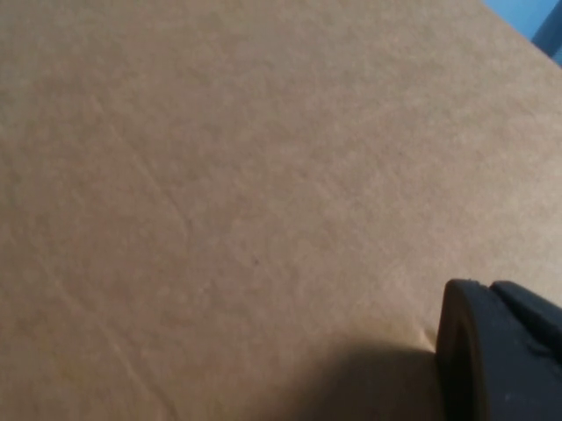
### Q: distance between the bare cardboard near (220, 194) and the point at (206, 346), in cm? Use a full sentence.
A string stretched from the bare cardboard near (220, 194) to the point at (206, 346) would measure 6.0 cm.

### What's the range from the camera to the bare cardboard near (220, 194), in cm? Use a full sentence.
The estimated depth of the bare cardboard near (220, 194) from the camera is 19.8 cm.

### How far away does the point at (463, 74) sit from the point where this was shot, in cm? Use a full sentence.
From where the picture was taken, the point at (463, 74) is about 28.5 cm away.

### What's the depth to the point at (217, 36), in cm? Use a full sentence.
From the viewpoint of this photo, the point at (217, 36) is 25.4 cm away.

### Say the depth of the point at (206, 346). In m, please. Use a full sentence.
From where the picture was taken, the point at (206, 346) is about 0.162 m away.

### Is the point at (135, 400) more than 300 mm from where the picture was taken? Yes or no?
No

